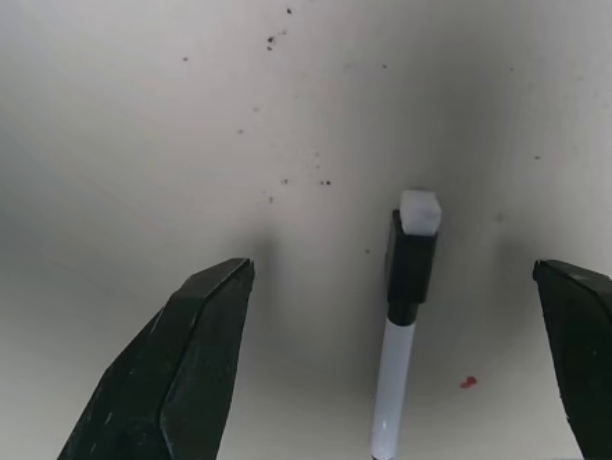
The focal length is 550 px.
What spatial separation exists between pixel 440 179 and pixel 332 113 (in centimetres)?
3.4

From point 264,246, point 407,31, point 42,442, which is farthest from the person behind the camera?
point 42,442

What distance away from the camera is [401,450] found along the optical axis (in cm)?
20.2

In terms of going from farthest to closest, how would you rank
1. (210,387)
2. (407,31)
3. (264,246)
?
(264,246), (407,31), (210,387)

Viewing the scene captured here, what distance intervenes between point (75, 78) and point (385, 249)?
0.294 feet

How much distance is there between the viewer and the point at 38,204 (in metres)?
0.149

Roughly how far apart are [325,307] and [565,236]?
72 mm

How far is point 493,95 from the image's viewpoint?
13.0 cm

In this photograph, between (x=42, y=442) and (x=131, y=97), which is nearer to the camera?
(x=131, y=97)

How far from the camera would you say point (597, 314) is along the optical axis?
0.094m

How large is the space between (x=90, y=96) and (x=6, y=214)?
44mm

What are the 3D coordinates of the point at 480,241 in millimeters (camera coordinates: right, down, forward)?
(49, 3, 152)

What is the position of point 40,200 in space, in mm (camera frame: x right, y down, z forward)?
(-70, -8, 148)

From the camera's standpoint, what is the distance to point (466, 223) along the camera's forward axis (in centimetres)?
14.9

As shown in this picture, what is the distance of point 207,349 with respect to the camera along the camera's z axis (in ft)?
0.320

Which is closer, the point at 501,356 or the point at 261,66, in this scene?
the point at 261,66

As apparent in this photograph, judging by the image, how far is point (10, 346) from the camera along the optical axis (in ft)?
0.581

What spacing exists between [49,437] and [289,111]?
5.95 inches

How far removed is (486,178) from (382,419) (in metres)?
0.093

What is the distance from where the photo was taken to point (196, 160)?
0.463 feet

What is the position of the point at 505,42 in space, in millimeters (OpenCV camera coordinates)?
(46, -43, 123)

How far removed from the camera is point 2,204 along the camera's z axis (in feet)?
0.490

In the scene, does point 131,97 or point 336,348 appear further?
point 336,348
